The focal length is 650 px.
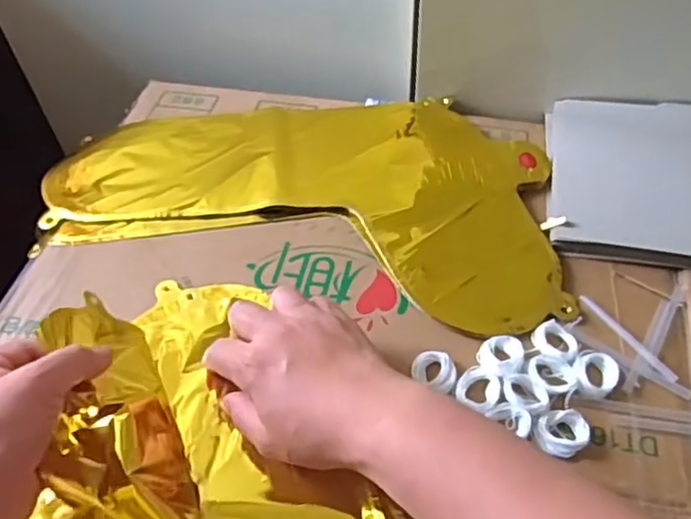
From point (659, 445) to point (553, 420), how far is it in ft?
0.207

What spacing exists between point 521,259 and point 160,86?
1.299 feet

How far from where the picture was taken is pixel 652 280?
46.3 centimetres

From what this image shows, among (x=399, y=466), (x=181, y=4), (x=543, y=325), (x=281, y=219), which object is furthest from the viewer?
(x=181, y=4)

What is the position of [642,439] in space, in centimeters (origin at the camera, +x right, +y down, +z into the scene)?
(17.7, 10.7, 38.9)

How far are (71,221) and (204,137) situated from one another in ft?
0.443

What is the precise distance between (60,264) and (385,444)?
1.025 ft

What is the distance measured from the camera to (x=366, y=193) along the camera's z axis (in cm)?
51.5

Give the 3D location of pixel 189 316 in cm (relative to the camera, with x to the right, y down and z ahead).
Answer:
(-10.6, 3.9, 44.6)

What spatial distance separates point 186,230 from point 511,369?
268 millimetres

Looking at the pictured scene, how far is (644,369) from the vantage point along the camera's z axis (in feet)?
1.361

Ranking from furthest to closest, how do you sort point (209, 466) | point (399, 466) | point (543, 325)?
point (543, 325) > point (209, 466) > point (399, 466)

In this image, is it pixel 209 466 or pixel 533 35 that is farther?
pixel 533 35

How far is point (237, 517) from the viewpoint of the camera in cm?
36.2

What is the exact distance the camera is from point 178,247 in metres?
0.499

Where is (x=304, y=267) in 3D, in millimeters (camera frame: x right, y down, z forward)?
(-30, 6, 479)

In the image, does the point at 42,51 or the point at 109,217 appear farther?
the point at 42,51

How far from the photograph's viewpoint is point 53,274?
1.600ft

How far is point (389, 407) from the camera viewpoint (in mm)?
312

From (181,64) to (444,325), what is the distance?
0.467 meters

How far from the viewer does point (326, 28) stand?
2.139 feet

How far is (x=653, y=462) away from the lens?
1.245 feet

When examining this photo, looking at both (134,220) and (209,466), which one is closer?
(209,466)
